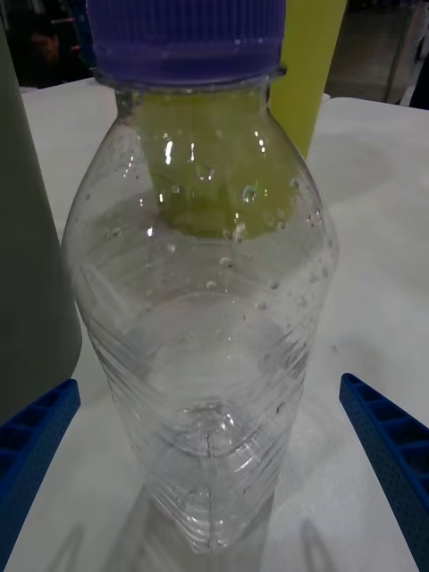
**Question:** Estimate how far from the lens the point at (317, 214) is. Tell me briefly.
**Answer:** The point at (317, 214) sits about 0.377 metres away.

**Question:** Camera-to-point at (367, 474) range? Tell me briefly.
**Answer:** 0.185 metres or so.

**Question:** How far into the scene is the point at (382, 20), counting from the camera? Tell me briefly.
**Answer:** Around 2.999 metres.

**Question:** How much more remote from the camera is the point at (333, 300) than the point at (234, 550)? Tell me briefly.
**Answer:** 0.121 metres more distance.

